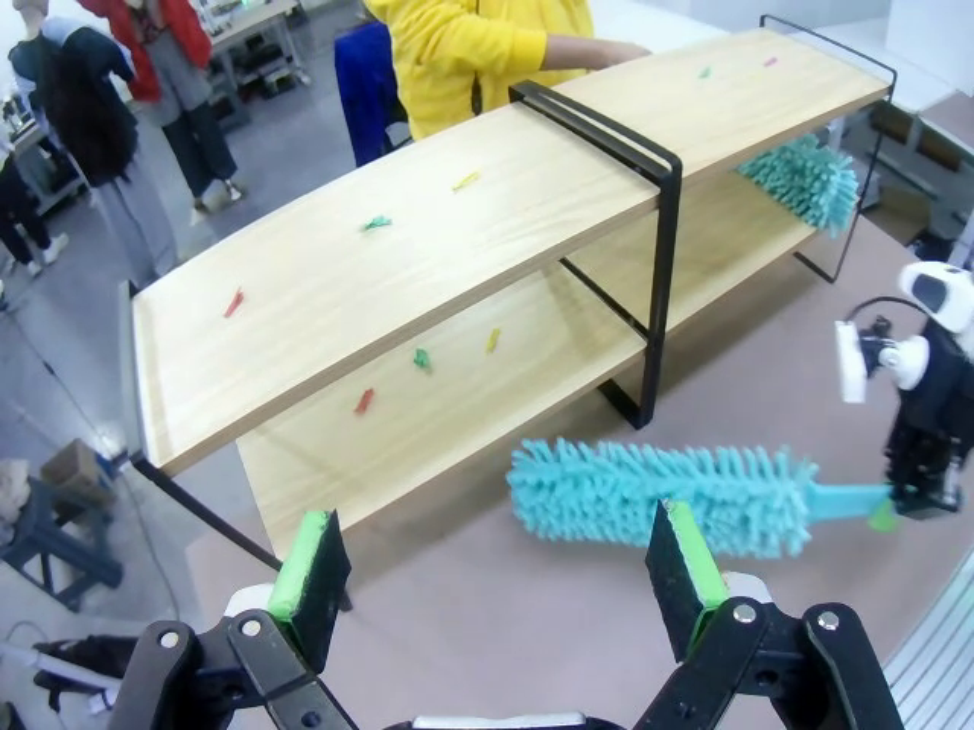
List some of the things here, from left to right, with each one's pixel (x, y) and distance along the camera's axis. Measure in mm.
gray stool: [38, 531]; 1290 mm
cardboard box: [76, 470]; 1578 mm
cardboard box: [901, 213]; 1884 mm

